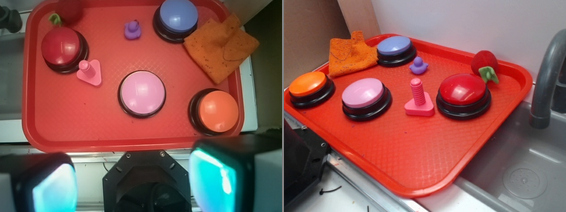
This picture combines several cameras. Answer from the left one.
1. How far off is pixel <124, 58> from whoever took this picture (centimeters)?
Estimated at 30 cm.
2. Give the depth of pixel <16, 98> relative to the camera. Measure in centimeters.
Roughly 29 cm from the viewpoint.
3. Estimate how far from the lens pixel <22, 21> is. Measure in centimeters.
30 cm or so.
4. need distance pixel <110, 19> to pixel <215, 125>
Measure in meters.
Approximately 0.28 m.
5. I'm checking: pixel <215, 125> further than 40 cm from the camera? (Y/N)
N
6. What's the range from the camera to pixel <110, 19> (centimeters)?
About 30 cm.
